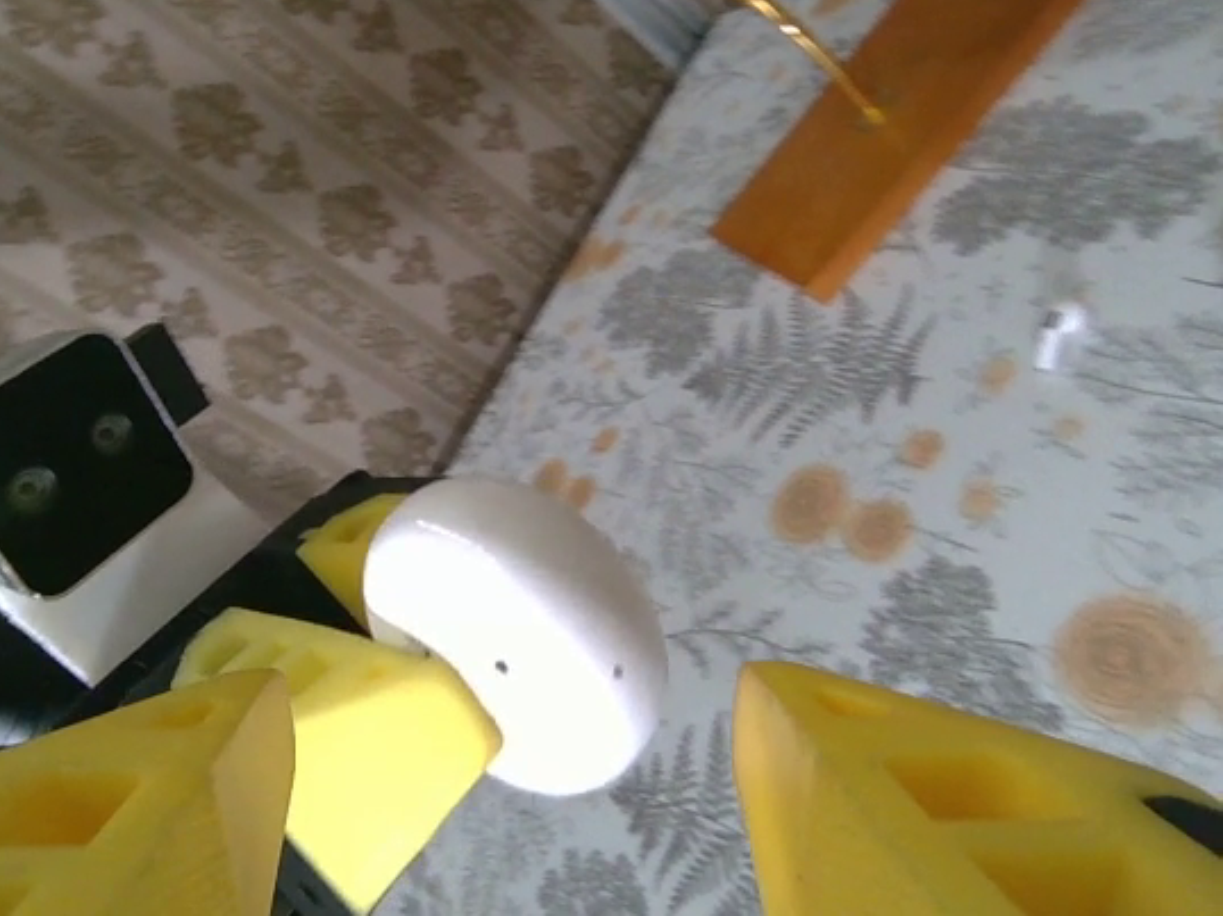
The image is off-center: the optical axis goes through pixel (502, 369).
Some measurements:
Write the position of the tiny pale earbud relative to the camera as x, y, z, in cm, using the axes x right, y down, z forward. (21.9, -1.5, 34.6)
